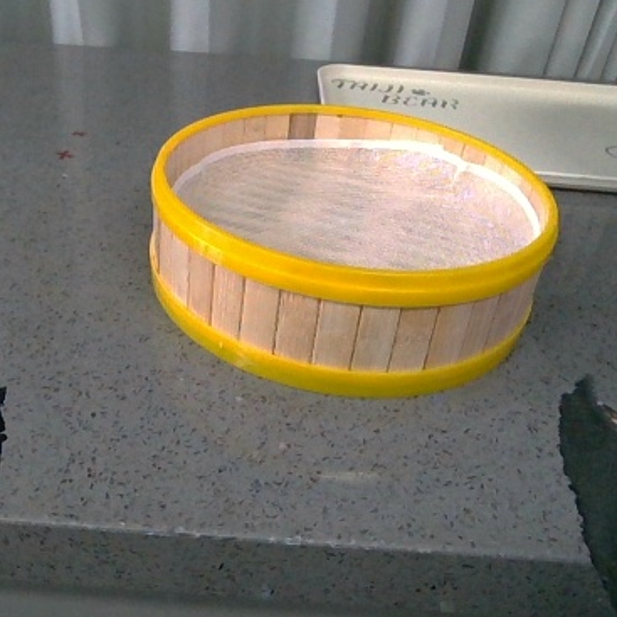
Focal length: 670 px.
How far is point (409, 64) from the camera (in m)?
0.819
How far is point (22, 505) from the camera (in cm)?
25.4
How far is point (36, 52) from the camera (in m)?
0.789
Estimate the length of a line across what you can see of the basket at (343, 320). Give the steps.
Actual size ≈ 18.6 cm
Edge pixels: (154, 229), (538, 272)
Apparent size = sqrt((538 - 154)^2 + (272 - 229)^2) = 386 px
